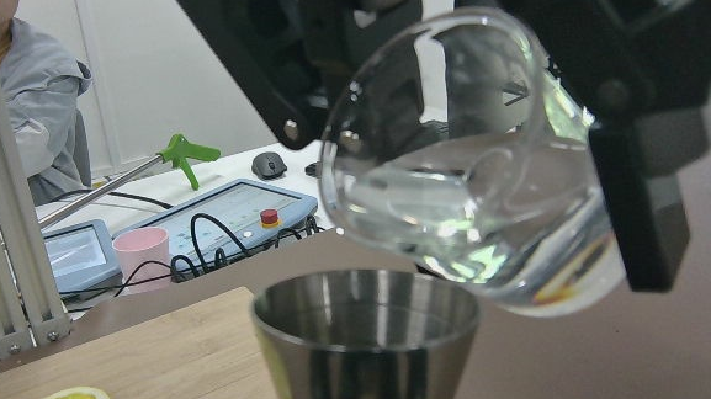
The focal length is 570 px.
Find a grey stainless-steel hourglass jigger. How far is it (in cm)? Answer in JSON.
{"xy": [383, 366], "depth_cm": 10.3}
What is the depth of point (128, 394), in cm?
44.3
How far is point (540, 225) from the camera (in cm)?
13.6
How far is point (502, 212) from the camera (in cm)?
13.9
